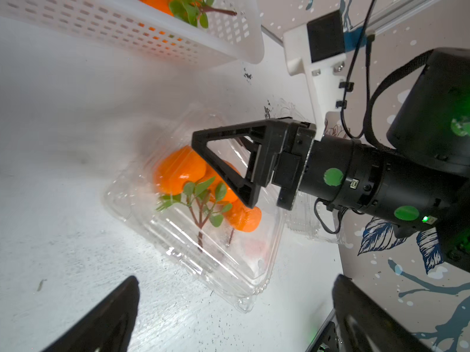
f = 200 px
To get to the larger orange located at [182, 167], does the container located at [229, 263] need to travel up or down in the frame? up
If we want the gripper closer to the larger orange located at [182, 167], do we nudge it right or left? left
